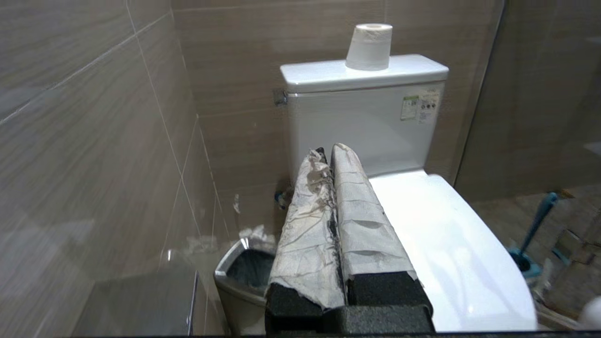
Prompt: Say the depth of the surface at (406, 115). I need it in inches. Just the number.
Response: 32.9

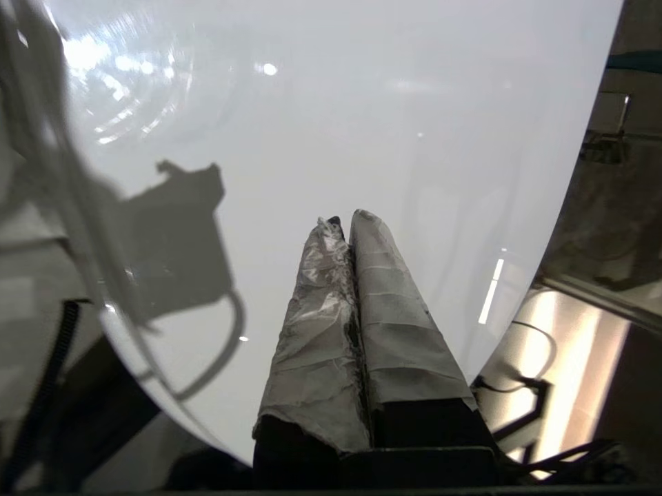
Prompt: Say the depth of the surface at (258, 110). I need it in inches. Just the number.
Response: 8.5

